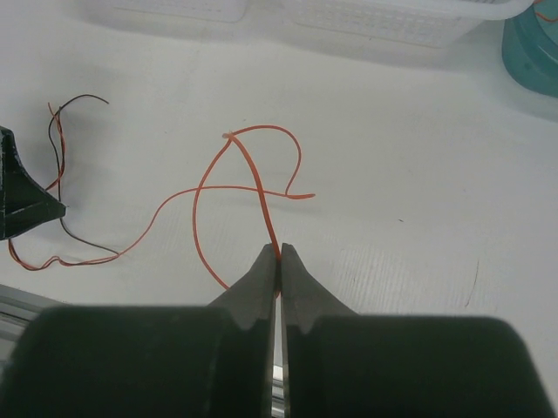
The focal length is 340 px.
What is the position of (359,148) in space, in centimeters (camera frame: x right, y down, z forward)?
(9.3, -7.3, 39.4)

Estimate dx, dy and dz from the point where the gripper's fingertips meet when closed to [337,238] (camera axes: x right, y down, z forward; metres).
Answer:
(0.067, 0.012, 0.233)

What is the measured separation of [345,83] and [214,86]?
162 millimetres

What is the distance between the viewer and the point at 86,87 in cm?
44.9

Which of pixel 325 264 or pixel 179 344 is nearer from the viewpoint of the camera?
pixel 179 344

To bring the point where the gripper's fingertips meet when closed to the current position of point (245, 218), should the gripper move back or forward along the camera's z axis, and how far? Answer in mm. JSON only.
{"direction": "forward", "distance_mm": 249}

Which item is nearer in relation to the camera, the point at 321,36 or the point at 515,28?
the point at 515,28

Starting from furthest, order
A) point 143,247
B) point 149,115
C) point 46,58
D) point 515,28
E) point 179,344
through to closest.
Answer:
point 46,58 > point 149,115 > point 143,247 > point 515,28 > point 179,344

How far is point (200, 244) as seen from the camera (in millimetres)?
399

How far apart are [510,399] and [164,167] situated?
1.405 feet

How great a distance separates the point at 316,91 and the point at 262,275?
0.353m

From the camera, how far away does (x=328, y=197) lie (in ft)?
1.281

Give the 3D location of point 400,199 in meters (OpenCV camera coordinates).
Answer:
(0.136, -0.013, 0.381)

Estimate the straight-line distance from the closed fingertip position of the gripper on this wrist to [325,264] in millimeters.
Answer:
241

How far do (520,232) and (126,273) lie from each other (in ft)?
1.458

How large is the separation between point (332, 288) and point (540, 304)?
0.707 ft

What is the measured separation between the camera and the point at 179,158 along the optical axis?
0.419 metres

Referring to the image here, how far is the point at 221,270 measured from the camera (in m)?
0.392

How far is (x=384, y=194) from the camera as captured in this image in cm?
38.3

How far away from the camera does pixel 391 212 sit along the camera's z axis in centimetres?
37.9

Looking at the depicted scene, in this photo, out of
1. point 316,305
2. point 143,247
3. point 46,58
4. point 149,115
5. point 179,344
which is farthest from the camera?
point 46,58

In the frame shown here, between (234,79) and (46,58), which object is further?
(46,58)

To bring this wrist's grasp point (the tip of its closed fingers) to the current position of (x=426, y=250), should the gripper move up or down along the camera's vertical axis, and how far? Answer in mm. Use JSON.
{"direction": "down", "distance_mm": 25}

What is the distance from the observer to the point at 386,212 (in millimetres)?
380

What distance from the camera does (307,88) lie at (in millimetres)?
413

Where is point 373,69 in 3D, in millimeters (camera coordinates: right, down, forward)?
(113, -171, 407)

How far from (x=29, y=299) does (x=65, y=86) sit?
27.8 cm
